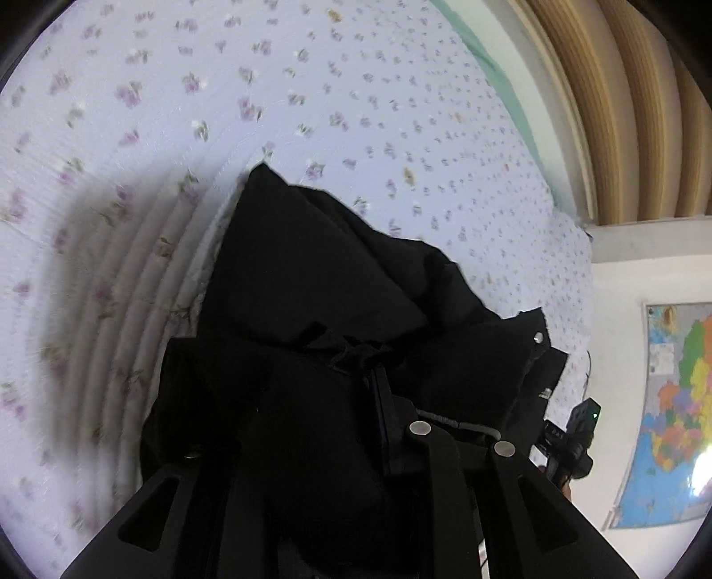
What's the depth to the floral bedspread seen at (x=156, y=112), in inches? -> 3.6
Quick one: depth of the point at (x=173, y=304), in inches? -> 4.7
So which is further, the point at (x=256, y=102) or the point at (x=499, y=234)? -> point at (x=499, y=234)
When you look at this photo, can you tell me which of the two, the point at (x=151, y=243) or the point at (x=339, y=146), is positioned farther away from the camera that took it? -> point at (x=339, y=146)
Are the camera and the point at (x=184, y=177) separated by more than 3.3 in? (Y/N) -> Y
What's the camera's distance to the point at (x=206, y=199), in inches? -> 4.9
